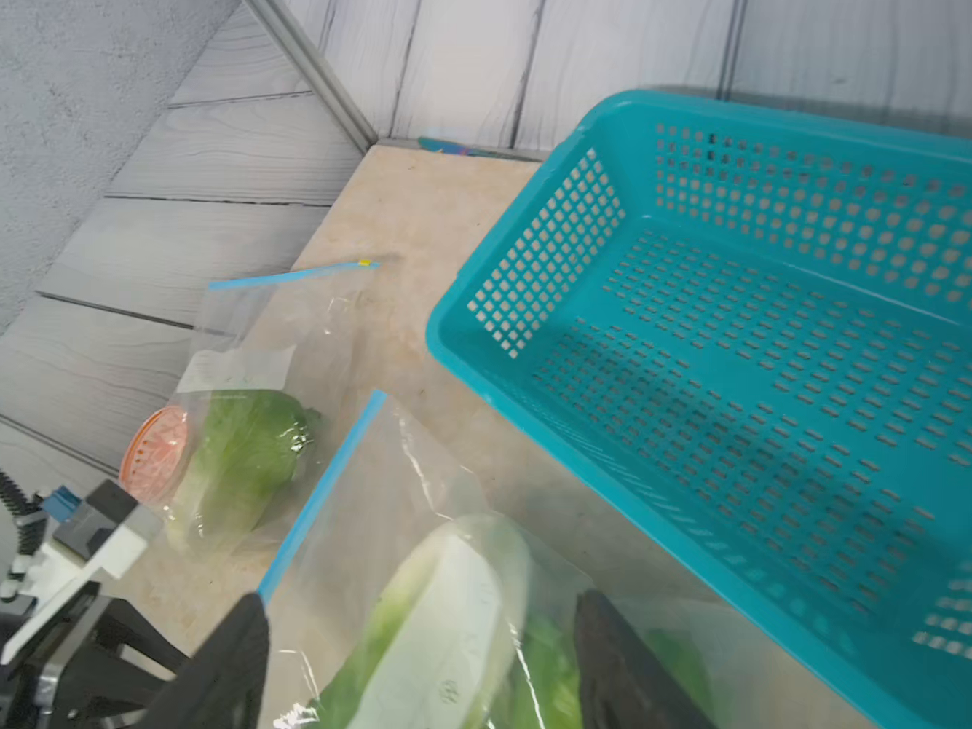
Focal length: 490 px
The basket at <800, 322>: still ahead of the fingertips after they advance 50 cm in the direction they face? No
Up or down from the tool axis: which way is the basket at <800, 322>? Down
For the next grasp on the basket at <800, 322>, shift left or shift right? right
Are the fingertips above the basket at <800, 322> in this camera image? No
